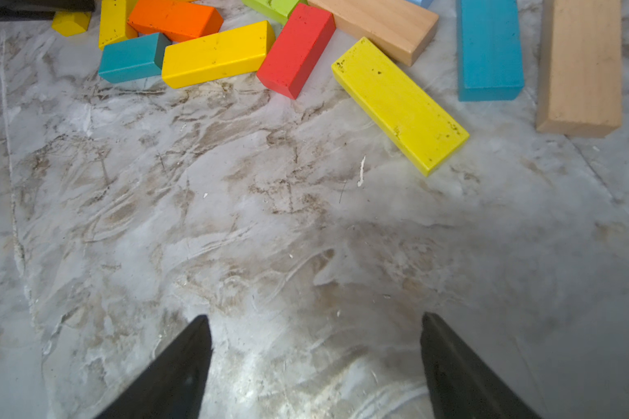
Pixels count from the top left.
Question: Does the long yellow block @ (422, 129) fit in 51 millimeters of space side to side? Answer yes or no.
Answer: Yes.

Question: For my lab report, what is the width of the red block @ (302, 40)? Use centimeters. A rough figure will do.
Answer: The physical width of the red block @ (302, 40) comes out to 3 centimeters.

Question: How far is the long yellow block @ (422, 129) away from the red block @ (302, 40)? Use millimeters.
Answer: The segment joining the long yellow block @ (422, 129) and the red block @ (302, 40) has a length of 100 millimeters.

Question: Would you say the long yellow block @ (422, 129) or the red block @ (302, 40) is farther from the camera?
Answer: Looking at the long yellow block @ (422, 129) and the red block @ (302, 40), the one further back is the red block.

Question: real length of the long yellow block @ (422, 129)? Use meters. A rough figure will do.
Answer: Based on the photo, the length of the long yellow block @ (422, 129) is estimated at 0.09 meters.

